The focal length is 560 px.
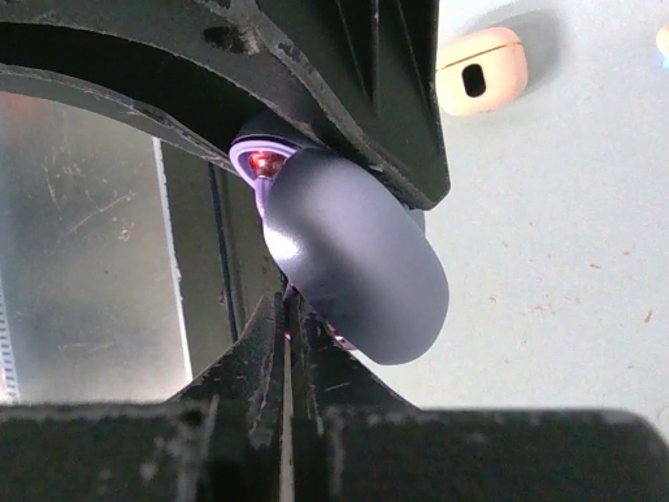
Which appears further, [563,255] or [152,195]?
[152,195]

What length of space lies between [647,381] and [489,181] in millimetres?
142

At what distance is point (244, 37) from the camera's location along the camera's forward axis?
7.9 centimetres

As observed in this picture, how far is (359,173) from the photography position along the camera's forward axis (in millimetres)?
112

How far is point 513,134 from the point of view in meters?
0.341

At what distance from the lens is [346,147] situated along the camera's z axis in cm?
11.1

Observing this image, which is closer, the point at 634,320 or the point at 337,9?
the point at 337,9

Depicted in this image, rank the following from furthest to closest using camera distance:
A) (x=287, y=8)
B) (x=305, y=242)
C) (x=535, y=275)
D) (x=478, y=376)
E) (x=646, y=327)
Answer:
(x=478, y=376), (x=535, y=275), (x=646, y=327), (x=305, y=242), (x=287, y=8)

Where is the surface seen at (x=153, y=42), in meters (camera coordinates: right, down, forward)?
(-0.025, -0.029, 0.075)

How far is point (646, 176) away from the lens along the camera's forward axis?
12.14 inches

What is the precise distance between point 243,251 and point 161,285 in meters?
0.112

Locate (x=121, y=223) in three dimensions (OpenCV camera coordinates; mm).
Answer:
(-214, -28, 544)

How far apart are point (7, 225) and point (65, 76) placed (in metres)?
0.679

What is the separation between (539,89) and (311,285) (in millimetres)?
271

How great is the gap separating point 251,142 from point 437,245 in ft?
0.899

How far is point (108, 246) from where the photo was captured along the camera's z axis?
56.2 cm

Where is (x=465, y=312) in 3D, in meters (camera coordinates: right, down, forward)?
(0.084, 0.040, 0.372)

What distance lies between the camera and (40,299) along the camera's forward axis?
25.44 inches

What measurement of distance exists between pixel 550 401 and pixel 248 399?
0.317 meters

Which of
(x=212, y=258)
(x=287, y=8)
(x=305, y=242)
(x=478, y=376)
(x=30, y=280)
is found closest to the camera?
(x=287, y=8)

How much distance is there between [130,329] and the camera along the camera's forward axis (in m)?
0.560

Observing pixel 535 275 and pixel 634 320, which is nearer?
pixel 634 320

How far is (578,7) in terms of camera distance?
0.313m
